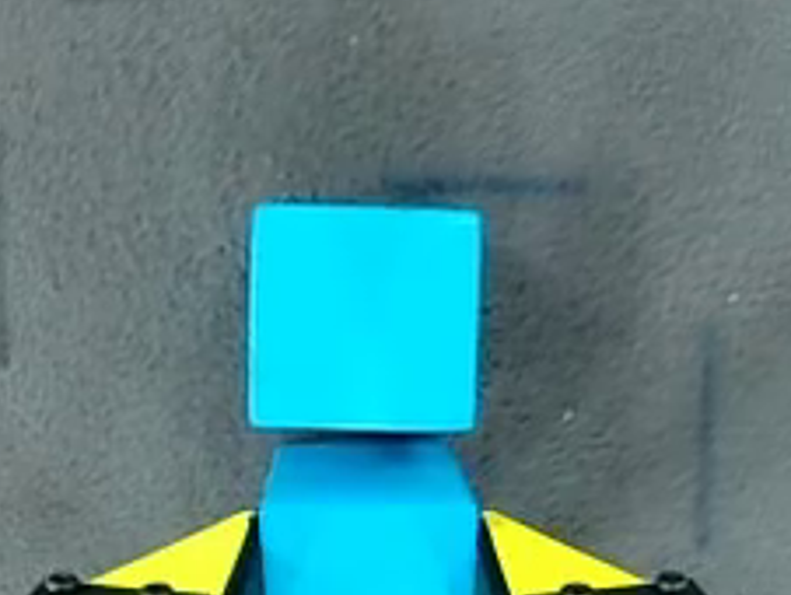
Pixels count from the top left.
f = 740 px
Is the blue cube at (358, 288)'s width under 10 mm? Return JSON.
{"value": false}
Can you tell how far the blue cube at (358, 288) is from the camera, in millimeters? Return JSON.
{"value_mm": 96}
